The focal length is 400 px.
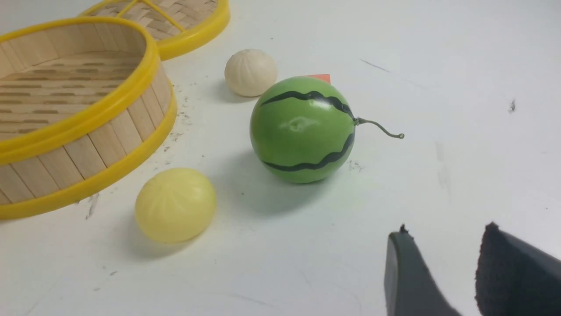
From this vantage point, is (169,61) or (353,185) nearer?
(353,185)

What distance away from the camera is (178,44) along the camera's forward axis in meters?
0.472

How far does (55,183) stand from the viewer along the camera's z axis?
0.303 metres

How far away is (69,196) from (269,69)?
0.207 metres

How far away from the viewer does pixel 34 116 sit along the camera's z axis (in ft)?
1.210

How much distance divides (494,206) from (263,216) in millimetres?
159

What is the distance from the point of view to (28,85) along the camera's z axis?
40.7 cm

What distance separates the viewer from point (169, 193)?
0.262m

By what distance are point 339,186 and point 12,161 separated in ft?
0.764

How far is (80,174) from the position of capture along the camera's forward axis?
0.310 meters

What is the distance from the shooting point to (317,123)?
25.5 centimetres

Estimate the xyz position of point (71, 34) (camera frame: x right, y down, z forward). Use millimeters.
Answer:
(-233, -140, 428)

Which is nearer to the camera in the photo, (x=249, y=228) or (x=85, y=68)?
(x=249, y=228)

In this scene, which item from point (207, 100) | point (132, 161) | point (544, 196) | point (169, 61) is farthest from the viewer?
point (169, 61)

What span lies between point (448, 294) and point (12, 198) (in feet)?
1.026

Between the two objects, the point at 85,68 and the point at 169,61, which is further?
the point at 169,61

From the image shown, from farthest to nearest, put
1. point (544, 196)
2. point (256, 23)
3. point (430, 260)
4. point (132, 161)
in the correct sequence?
point (256, 23)
point (132, 161)
point (544, 196)
point (430, 260)

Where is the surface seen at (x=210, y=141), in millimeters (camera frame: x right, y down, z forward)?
(-70, -21, 356)

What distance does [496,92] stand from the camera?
14.22 inches

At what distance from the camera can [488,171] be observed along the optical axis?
11.56 inches

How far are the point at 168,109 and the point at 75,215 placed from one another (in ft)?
0.396

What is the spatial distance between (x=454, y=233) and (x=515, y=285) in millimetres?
180

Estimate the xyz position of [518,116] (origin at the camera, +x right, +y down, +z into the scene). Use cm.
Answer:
(19.2, -4.1, 33.5)
